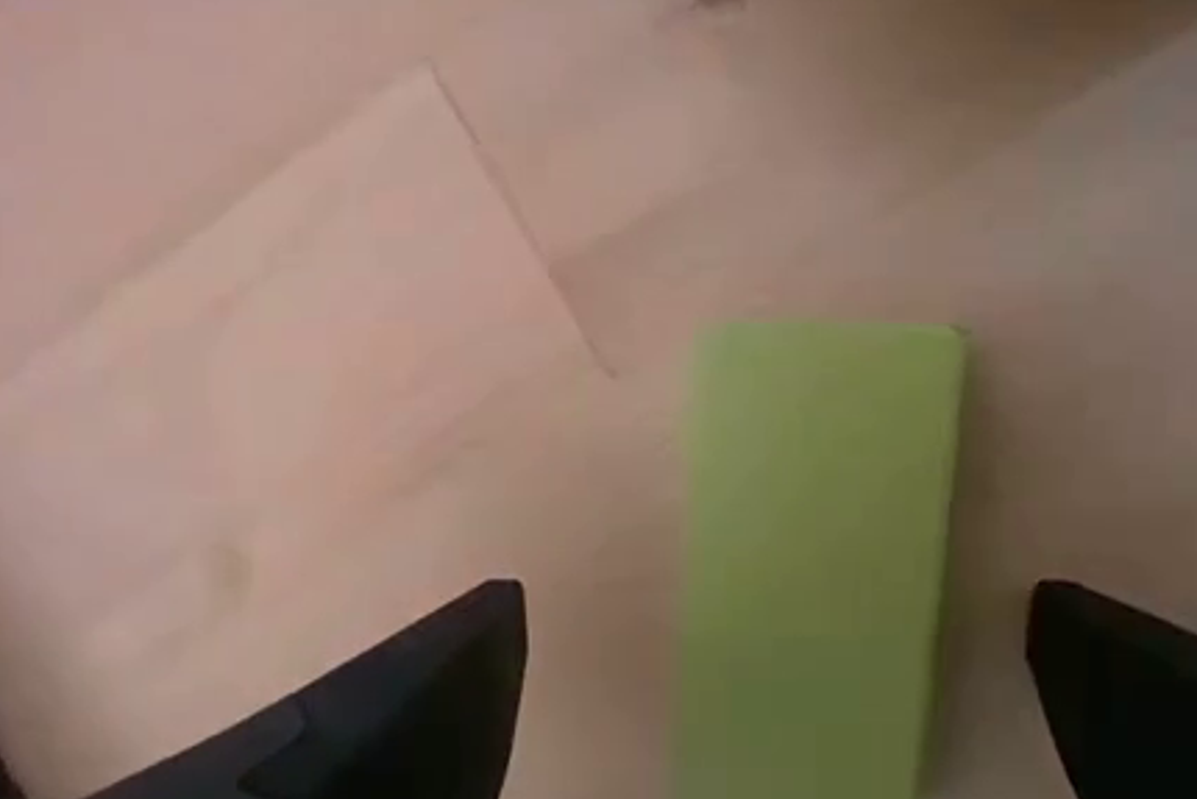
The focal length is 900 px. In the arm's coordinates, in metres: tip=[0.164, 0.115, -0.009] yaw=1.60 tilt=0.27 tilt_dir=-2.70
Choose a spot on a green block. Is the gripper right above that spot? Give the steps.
Green block: at (819, 580)
Where the gripper would land: (772, 633)
Error right in the image ≈ 0.005 m
Error up in the image ≈ 0.009 m
Image right, in the arm's axes = (cos(yaw), sin(yaw)) = (cos(1.60), sin(1.60)) = (-0.029, 1.000)
Image up, in the arm's axes = (-sin(yaw), cos(yaw)) = (-1.000, -0.029)
Move = error right × image right + error up × image up = 0.005 × (-0.029, 1.000) + 0.009 × (-1.000, -0.029) = (-0.009, 0.005) m
Goal = tip + move = (0.164, 0.115) + (-0.009, 0.005) = (0.155, 0.120) m
Distance to move = √((-0.009)² + 0.005²) = 0.010 m
Lined up (within 0.02 m)? 0.010 < 0.02, so yes
